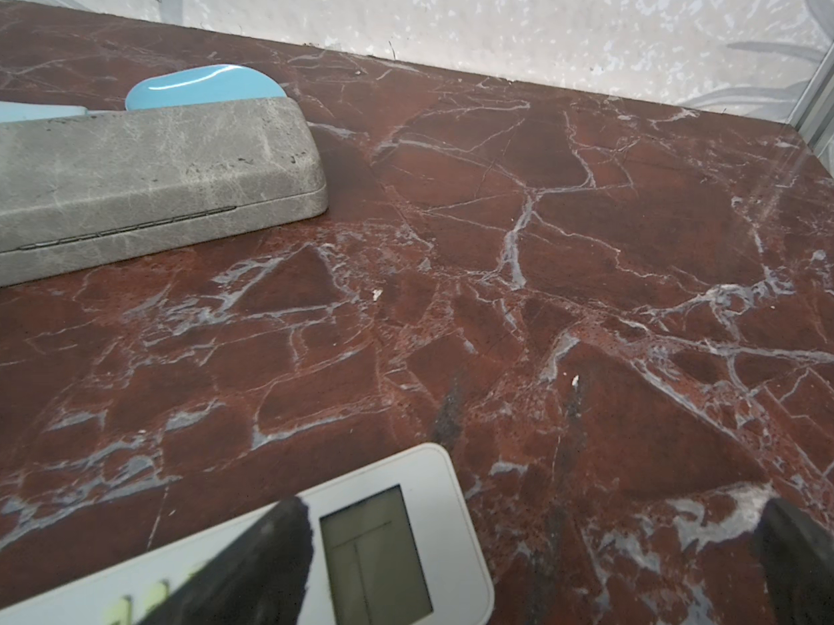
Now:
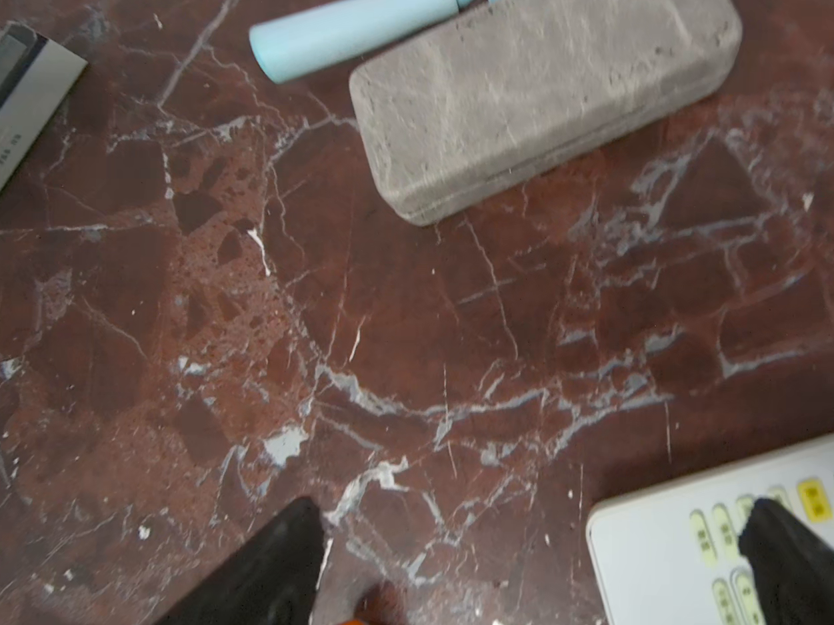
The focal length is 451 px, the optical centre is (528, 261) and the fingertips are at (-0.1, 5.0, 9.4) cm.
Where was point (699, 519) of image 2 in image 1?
[124, 606]
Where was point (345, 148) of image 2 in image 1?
out of view
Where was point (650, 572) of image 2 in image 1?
out of view
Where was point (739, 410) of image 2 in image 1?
[258, 483]
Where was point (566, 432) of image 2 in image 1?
out of view
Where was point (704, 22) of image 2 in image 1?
[286, 149]
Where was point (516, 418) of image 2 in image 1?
out of view
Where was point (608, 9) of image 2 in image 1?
[209, 132]
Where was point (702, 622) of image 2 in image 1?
out of view
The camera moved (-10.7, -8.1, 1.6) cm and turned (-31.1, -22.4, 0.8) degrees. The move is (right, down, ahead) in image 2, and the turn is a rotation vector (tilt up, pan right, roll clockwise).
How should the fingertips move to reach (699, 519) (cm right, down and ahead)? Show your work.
In image 1: (124, 606)
Lens distortion: small
With the camera's turn undone = (124, 606) rotated by (31.1, 22.4, -0.8) degrees = (413, 282)
Parallax in x = 413 − 699 = -286 px
Pixels from centre = 413 − 528 = -115 px
Depth = (focal length × move right − pixels from centre × move ahead) / parallax = (451 × (-10.7) − (-115) × 1.6) / (-286) = (-4825.7 − (-184)) / (-286) = -4641.7 / (-286) = 16.2 cm
Right of the camera ≈ 6.2 cm
Down from the camera ≈ 8.6 cm
From the fingertips = (right, down, depth) − fingertips = (6.2, 8.6, 16.2) − (-0.1, 5.0, 9.4) = (6.3, 3.6, 6.8) cm
Would the fingertips close on that exact spot? no
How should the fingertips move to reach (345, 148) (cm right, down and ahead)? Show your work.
In image 1: out of view, so can't triangulate
Depth ≈ 23.6 cm
Right of the camera ≈ -9.5 cm
Down from the camera ≈ -5.5 cm
From the fingertips = (right, down, depth) − fingertips = (-9.5, -5.5, 23.6) − (-0.1, 5.0, 9.4) = (-9.4, -10.5, 14.2) cm
Would the fingertips close on that exact spot? no
